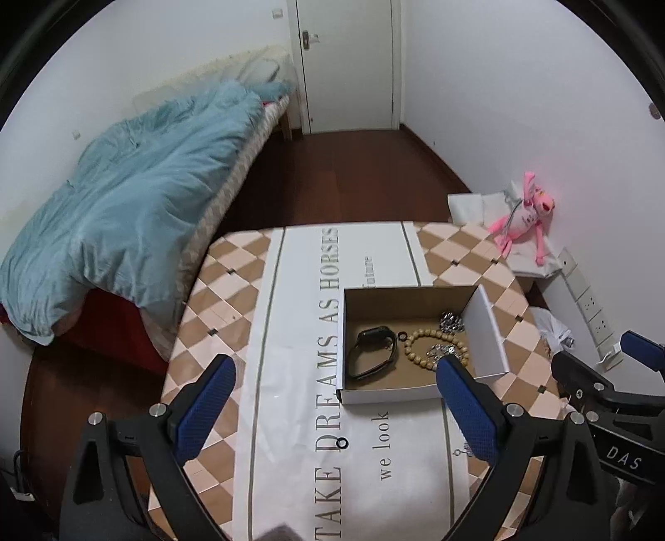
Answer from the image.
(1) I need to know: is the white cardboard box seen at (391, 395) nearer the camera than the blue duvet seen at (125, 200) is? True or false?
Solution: True.
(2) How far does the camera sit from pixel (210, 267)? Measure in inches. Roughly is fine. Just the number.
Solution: 17
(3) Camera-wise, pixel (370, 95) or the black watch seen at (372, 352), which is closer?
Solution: black watch seen at (372, 352)
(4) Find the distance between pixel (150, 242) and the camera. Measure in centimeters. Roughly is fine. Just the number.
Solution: 35
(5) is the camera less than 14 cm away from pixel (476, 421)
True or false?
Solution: True.
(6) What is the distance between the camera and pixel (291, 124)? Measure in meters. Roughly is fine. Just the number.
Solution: 2.03
